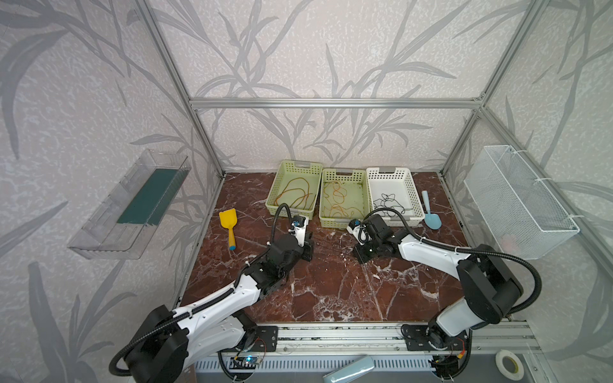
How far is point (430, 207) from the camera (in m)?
1.078
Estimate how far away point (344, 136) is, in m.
1.122
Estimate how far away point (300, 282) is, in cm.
87.1
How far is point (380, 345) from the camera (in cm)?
74.5
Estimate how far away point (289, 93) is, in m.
0.954
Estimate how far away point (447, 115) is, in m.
1.037
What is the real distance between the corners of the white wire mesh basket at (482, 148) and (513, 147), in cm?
9.5
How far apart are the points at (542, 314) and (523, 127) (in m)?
0.606
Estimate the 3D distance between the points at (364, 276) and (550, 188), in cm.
63.4
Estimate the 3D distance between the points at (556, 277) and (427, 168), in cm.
71.5
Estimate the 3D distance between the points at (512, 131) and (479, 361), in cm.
77.6
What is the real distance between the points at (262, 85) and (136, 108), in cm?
42.4
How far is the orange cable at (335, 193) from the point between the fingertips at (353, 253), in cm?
33.5
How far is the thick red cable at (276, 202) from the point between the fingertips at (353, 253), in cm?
43.2
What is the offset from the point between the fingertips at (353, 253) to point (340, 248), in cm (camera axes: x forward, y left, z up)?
6.4, 4.4, 0.7
